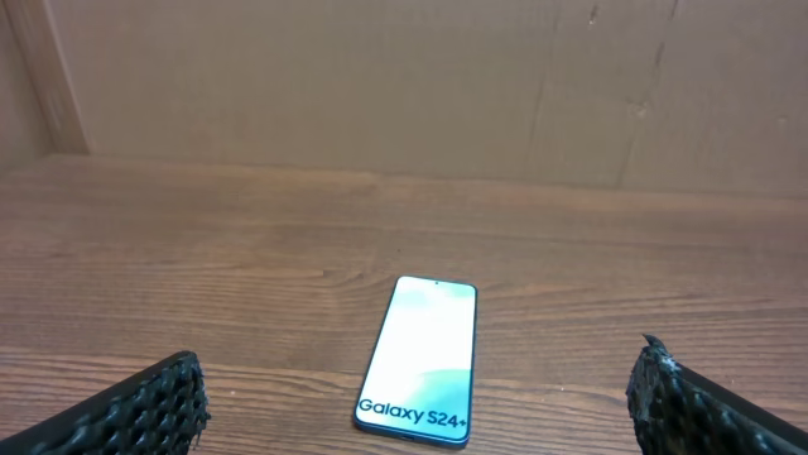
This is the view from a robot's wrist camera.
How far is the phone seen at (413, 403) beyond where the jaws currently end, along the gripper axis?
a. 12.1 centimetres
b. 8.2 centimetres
a
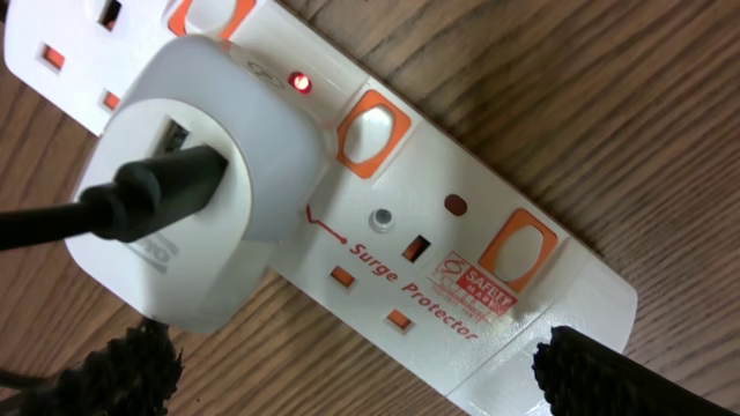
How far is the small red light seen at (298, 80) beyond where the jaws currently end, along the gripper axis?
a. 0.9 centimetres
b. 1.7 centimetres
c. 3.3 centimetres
c
